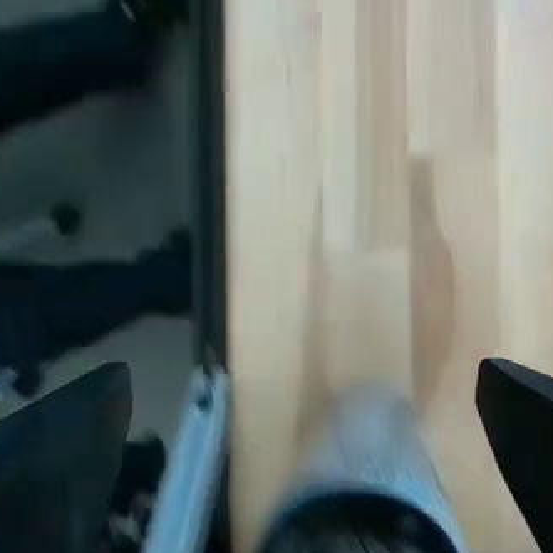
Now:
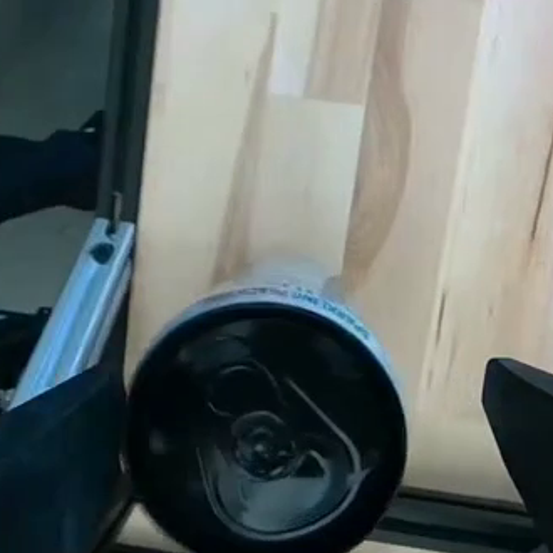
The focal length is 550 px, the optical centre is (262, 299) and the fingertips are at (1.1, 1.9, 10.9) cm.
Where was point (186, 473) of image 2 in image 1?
out of view
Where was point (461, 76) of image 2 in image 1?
[489, 212]
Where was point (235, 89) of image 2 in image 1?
[295, 255]
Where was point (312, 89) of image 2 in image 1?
[360, 243]
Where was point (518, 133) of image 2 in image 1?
[550, 255]
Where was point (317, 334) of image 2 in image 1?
[399, 515]
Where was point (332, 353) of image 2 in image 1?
[412, 530]
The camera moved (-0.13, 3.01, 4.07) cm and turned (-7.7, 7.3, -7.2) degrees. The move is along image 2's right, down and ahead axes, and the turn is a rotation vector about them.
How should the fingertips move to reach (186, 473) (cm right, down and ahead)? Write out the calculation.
Match in image 1: out of view, so can't triangulate
Depth ~ 10.6 cm
Right of the camera = (x - centre x) * depth / focal length = (186 - 262) * 10.6 / 550 = -1.5 cm
Down from the camera = (y - centre y) * depth / focal length = (473 - 299) * 10.6 / 550 = 3.4 cm
Offset = (right, down, depth) - fingertips = (-1.5, 3.4, 10.6) - (1.1, 1.9, 10.9) = (-2.6, 1.5, -0.3) cm
Between the fingers? maybe
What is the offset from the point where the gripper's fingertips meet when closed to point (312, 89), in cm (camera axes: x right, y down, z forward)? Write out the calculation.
Match in image 1: (360, 243)
Lens distortion: small
Without the rotation = (360, 243) rotated by (7.7, -7.3, 7.2) degrees = (301, 177)
Shift in y = 177 - 89 = 88 px
Pixels from centre = 177 - 299 = -122 px
Depth = (focal length * move down - pixels from centre * move ahead) / shift = (550 * 3.01 - (-122) * 4.07) / 88 = (1655.5 - (-496.54)) / 88 = 2152.04 / 88 = 24.5 cm
Right of the camera = (x - centre x) * depth / focal length = (312 - 262) * 24.5 / 550 = 2.2 cm
Down from the camera = (y - centre y) * depth / focal length = (89 - 299) * 24.5 / 550 = -9.4 cm
Offset = (right, down, depth) - fingertips = (2.2, -9.4, 24.5) - (1.1, 1.9, 10.9) = (1.1, -11.3, 13.6) cm
Between the fingers? no
